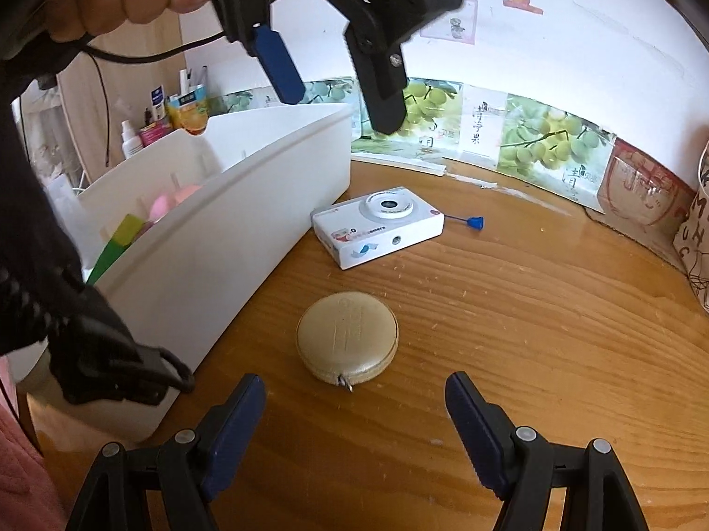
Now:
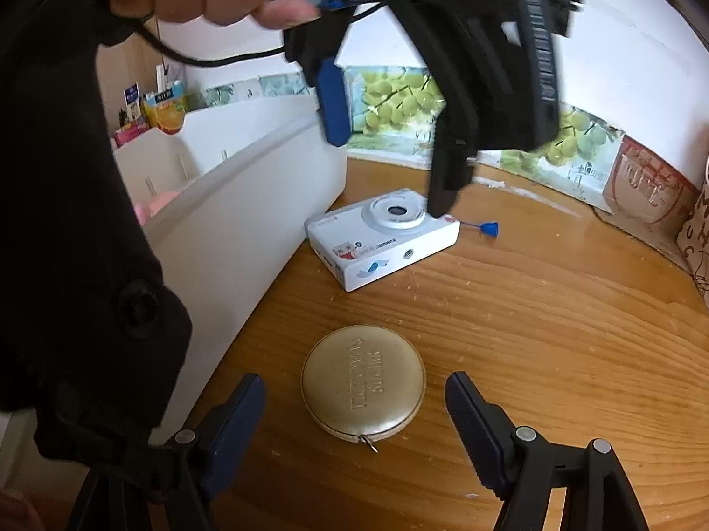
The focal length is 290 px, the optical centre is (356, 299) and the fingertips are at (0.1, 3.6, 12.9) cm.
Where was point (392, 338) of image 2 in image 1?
[374, 302]
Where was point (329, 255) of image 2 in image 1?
[328, 238]
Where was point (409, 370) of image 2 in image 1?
[385, 327]
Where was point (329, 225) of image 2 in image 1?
[330, 215]
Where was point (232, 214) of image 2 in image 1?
[249, 201]
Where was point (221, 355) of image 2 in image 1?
[232, 316]
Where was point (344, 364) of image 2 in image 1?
[331, 320]
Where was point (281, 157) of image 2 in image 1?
[291, 157]
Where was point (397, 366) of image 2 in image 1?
[375, 323]
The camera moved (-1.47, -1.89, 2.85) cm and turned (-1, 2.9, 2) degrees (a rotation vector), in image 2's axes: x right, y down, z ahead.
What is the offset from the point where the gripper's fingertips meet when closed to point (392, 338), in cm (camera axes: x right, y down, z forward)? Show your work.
Match in image 1: (374, 302)
Lens distortion: small
Corrected for the turn = (374, 302) rotated by (1, -2.9, -2) degrees = (359, 297)
Shift in y = 297 - 338 = -41 px
Pixels from centre = 297 - 299 = -2 px
Depth = (focal length * move down - pixels from centre * move ahead) / shift = (290 * (-1.89) - (-2) * 2.85) / (-41) = (-548.1 - (-5.7)) / (-41) = -542.4 / (-41) = 13.2 cm
Right of the camera = (x - centre x) * depth / focal length = (392 - 356) * 13.2 / 290 = 1.6 cm
Down from the camera = (y - centre y) * depth / focal length = (338 - 299) * 13.2 / 290 = 1.8 cm
From the fingertips = (right, down, depth) - fingertips = (1.6, 1.8, 13.2) - (0.1, 3.6, 12.9) = (1.5, -1.8, 0.3) cm
Would closing now pinch that exact spot? maybe
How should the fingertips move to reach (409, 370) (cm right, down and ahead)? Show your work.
Match in image 1: (385, 327)
Lens distortion: small
Corrected for the turn = (385, 327) rotated by (1, -2.9, -2) degrees = (371, 321)
Shift in y = 321 - 370 = -49 px
Pixels from centre = 321 - 299 = 22 px
Depth = (focal length * move down - pixels from centre * move ahead) / shift = (290 * (-1.89) - 22 * 2.85) / (-49) = (-548.1 - 62.7) / (-49) = -610.8 / (-49) = 12.5 cm
Right of the camera ≈ 2.4 cm
Down from the camera ≈ 3.2 cm
From the fingertips = (right, down, depth) - fingertips = (2.4, 3.2, 12.5) - (0.1, 3.6, 12.9) = (2.3, -0.4, -0.4) cm
Would closing now pinch that exact spot? maybe
